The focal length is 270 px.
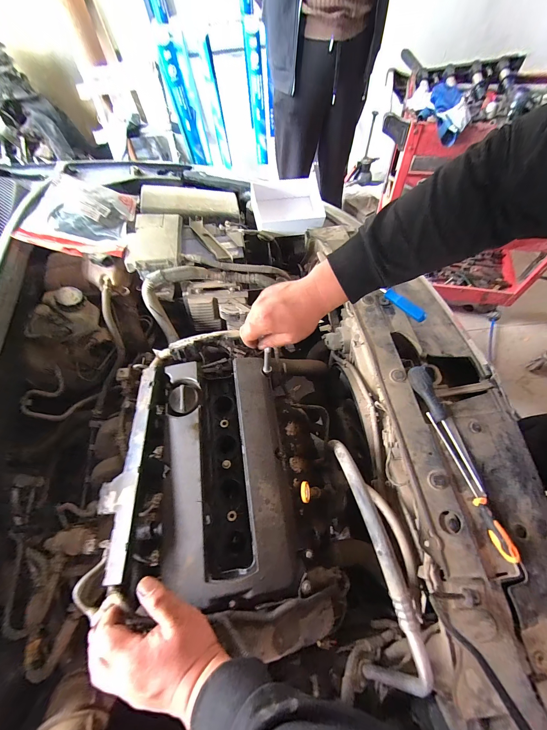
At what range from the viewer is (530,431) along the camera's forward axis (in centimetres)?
68.7

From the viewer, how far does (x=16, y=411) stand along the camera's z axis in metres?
0.591

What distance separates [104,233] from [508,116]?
125.1 centimetres

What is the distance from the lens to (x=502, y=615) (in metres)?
0.332

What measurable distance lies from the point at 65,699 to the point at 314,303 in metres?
0.612

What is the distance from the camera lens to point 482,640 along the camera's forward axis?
325 millimetres

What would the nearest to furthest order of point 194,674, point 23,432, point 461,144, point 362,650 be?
1. point 194,674
2. point 362,650
3. point 23,432
4. point 461,144

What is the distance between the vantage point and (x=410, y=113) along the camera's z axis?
872mm

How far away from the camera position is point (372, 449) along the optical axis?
0.571 m

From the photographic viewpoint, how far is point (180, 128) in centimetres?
145.6

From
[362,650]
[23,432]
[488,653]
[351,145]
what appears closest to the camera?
[488,653]

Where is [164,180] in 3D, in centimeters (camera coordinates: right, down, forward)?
(-31.0, -52.4, 82.4)

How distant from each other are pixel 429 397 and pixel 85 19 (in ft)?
6.997

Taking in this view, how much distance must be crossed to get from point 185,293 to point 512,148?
597 millimetres

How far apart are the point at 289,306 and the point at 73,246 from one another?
1.715ft

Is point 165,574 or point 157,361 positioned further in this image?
point 157,361

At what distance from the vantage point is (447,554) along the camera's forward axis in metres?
0.372

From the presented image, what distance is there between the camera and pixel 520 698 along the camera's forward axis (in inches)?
11.75

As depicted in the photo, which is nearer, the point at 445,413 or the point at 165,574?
the point at 165,574

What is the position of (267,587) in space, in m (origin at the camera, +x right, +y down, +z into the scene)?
(-0.008, 0.325, 0.377)

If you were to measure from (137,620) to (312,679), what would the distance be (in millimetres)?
363

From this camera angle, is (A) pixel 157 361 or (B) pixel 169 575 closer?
(B) pixel 169 575

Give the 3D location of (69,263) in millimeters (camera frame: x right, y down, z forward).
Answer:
(-459, -223, 643)
